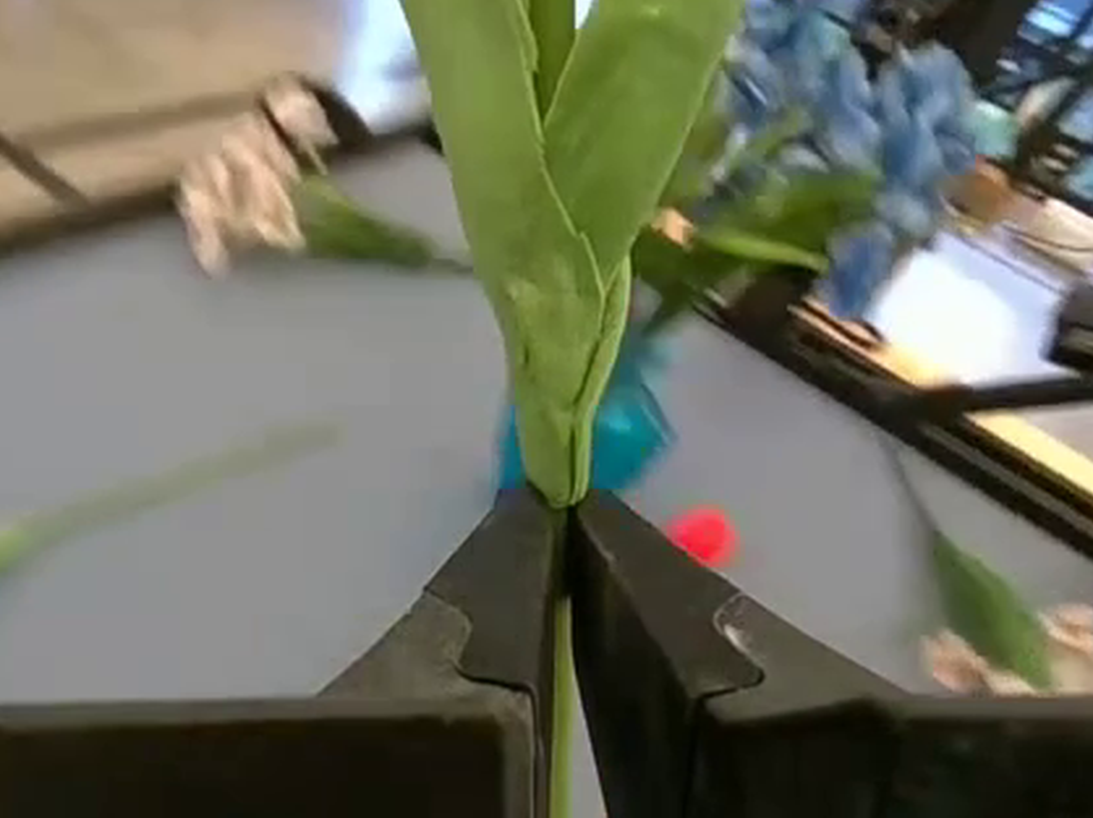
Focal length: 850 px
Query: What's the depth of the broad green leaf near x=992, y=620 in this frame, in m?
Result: 0.521 m
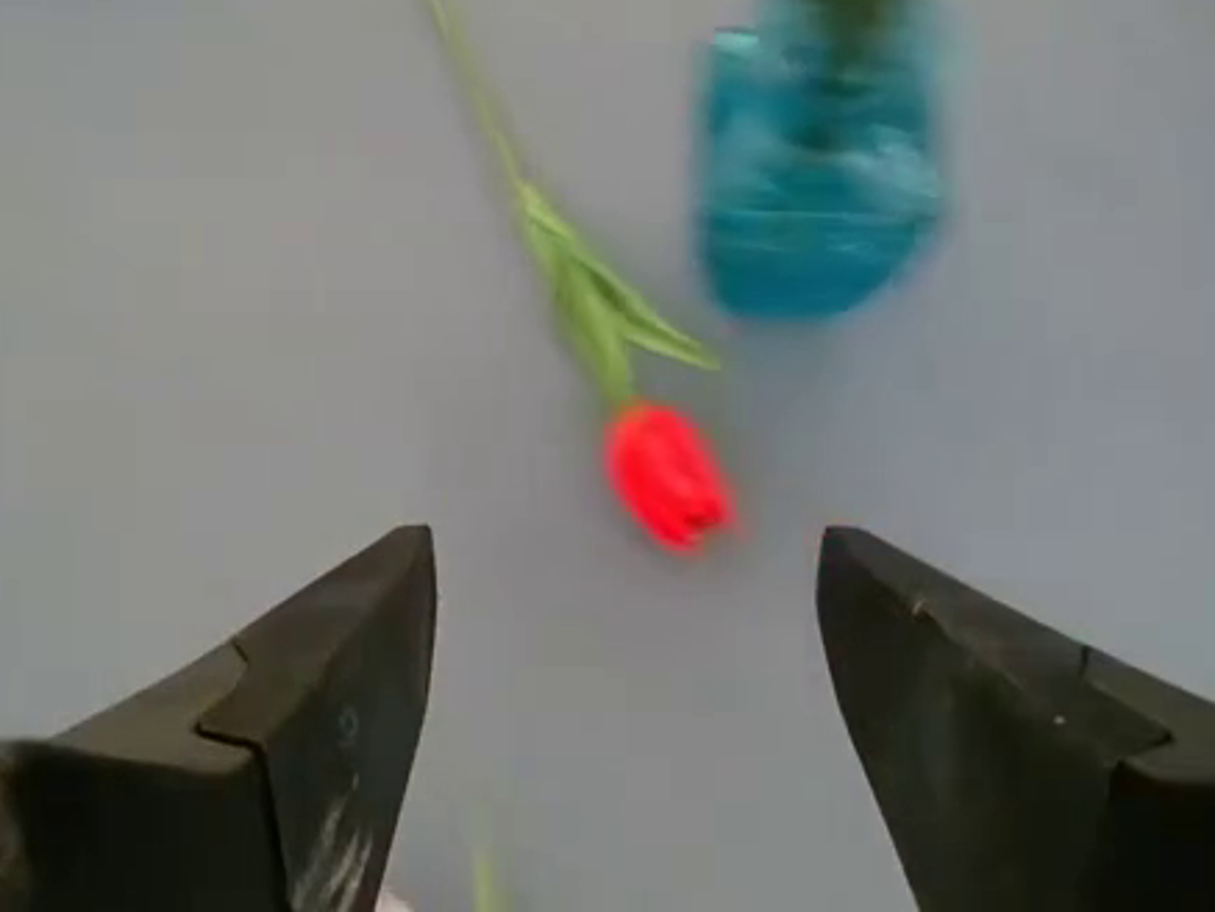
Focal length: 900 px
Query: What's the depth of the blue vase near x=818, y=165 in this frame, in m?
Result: 0.245 m
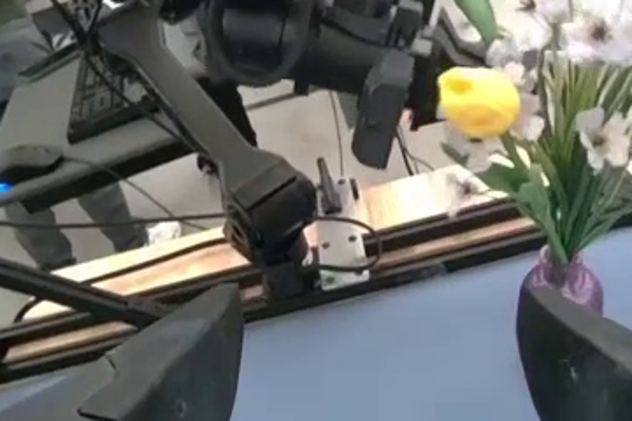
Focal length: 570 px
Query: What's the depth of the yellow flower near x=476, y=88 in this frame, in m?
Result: 0.269 m
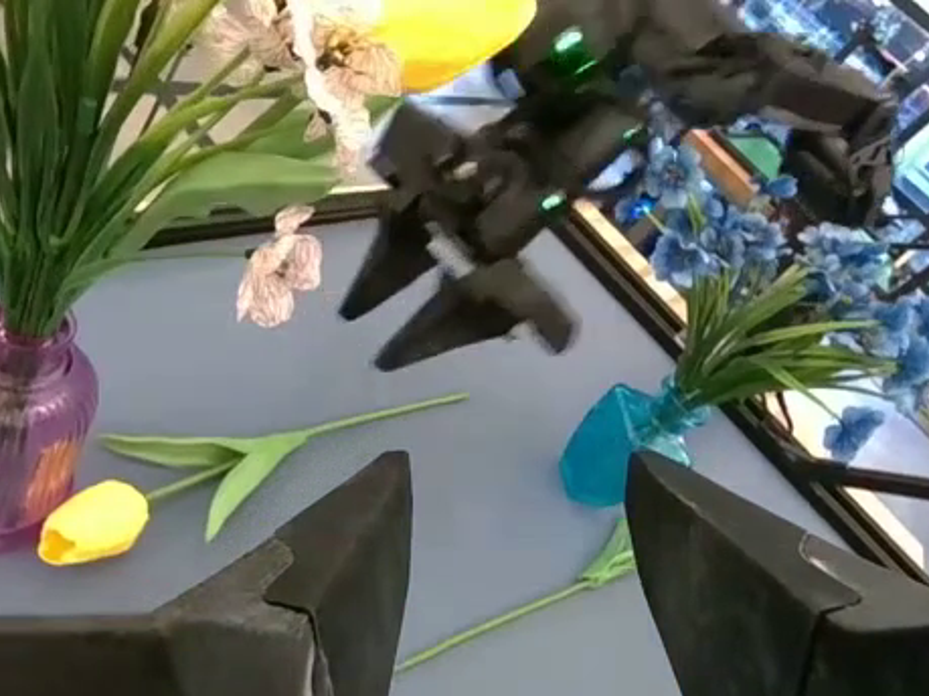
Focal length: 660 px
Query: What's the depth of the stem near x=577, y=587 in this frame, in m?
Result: 0.488 m
